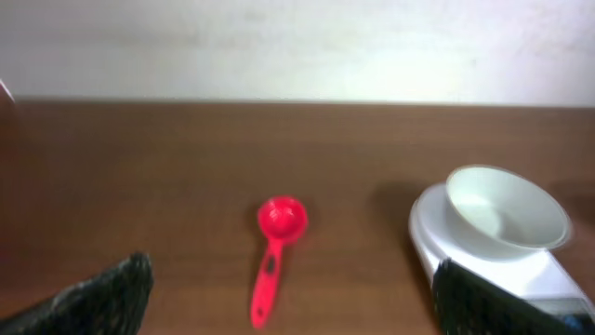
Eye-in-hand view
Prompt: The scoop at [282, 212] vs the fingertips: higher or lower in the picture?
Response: The scoop at [282, 212] is higher in the picture.

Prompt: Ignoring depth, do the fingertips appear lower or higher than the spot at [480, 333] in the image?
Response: In the image, the fingertips appear higher than the spot at [480, 333].

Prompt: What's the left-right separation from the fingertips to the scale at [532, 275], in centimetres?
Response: About 25.0 centimetres right.

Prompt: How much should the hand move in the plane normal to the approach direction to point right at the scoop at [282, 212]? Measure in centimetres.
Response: The gripper should go 2.0 centimetres left and 15.0 centimetres down.

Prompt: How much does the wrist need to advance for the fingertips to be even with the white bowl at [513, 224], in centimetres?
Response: About 21.7 centimetres along the axis.

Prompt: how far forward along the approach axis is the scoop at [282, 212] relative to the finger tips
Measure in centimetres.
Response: 25.4 centimetres in the pointing direction.

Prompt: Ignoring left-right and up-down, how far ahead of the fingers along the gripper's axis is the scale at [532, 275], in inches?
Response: I'd say 6.5 inches.

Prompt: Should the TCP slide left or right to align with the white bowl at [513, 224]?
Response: I'm going with right.

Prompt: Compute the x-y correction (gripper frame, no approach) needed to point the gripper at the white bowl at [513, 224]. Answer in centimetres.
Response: Go 25.5 centimetres right and 14.3 centimetres down.

